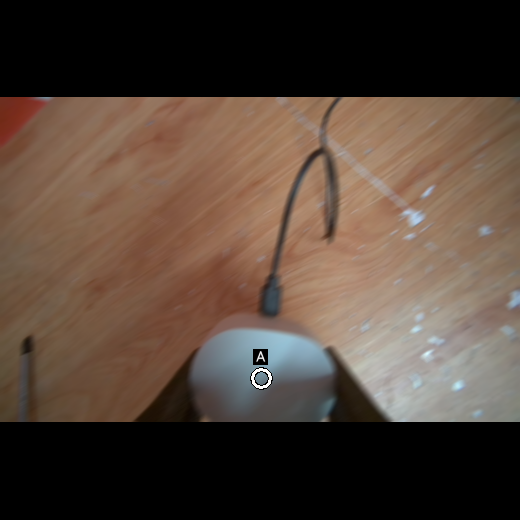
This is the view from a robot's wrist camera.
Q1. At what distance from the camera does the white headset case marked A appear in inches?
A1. 2.7 inches

